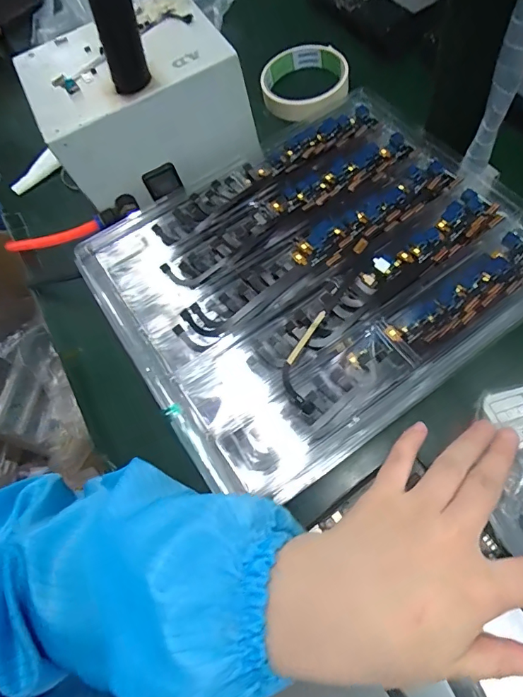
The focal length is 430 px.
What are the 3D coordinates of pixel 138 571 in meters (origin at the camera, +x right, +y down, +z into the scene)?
(-0.052, 0.096, 0.194)

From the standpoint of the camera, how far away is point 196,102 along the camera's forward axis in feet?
1.059

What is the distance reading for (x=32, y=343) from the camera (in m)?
0.776

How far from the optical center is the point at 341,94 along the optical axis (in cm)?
41.1

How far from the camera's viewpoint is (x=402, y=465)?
231 mm

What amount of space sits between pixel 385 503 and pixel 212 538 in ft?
0.283

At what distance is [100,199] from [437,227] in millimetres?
281

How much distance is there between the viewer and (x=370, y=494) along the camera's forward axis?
0.226 meters

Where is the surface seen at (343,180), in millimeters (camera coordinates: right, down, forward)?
(63, -128, 320)

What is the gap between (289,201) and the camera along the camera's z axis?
0.316 metres

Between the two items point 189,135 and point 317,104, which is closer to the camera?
point 189,135

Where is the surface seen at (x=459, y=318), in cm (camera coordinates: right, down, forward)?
(12.7, -2.0, 27.2)

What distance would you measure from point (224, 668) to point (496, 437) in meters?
0.179

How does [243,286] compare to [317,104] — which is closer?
[243,286]

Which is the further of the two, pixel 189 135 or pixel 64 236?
pixel 64 236

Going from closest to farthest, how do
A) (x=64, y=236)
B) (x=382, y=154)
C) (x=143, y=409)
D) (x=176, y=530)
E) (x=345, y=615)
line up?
(x=345, y=615) → (x=176, y=530) → (x=382, y=154) → (x=64, y=236) → (x=143, y=409)

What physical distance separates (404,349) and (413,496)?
87 mm

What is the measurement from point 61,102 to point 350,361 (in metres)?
0.298

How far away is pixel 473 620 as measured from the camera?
189 millimetres

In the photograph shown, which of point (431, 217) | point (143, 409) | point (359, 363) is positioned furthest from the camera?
point (143, 409)

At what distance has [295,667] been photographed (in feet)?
0.587

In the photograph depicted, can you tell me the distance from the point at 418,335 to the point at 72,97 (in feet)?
1.040

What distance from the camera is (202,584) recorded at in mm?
190
